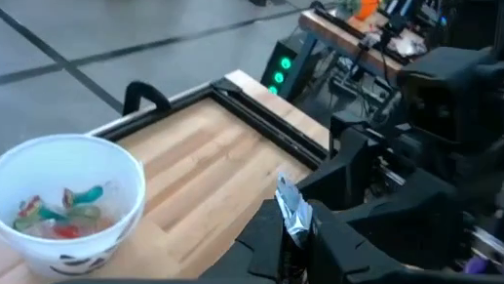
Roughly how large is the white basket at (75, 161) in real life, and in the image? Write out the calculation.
Physical size ≈ 14.7 cm
Opposite edges: (14, 248), (116, 145)
Size in pixels = √((116 − 14)² + (248 − 145)²) = 145 px
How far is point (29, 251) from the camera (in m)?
0.30
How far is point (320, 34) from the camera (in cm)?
159.9
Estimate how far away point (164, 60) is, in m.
2.49
